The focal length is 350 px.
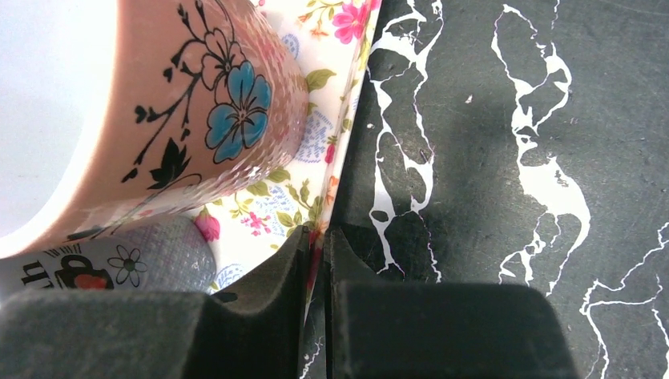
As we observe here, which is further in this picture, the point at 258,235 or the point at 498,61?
the point at 258,235

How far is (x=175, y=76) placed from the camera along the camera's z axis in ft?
0.204

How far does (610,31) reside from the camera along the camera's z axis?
0.374ft

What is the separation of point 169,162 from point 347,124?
87 mm

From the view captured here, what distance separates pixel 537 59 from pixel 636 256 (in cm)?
7.5

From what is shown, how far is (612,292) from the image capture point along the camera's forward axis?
11.9 centimetres

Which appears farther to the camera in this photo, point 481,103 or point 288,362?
point 481,103

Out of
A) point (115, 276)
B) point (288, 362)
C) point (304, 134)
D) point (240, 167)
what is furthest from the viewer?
point (304, 134)

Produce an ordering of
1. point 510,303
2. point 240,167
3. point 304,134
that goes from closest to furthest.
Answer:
point 510,303 < point 240,167 < point 304,134

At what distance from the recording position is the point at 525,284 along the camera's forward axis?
0.128 meters

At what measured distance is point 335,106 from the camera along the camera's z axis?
147mm

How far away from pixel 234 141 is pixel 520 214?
104 millimetres

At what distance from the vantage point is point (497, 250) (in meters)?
0.131

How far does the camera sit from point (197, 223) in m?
0.171

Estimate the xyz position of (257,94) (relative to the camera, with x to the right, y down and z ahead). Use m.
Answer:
(-0.020, -0.025, 0.092)

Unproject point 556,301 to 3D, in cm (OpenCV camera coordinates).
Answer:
(8.1, 4.1, 12.5)

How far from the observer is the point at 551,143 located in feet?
0.400

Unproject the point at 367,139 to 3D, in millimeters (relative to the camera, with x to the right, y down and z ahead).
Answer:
(14, -21, 145)

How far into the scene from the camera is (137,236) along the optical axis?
135mm

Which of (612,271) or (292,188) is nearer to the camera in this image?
(612,271)

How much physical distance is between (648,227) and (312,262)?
0.120m

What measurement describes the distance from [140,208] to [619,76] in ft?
0.487
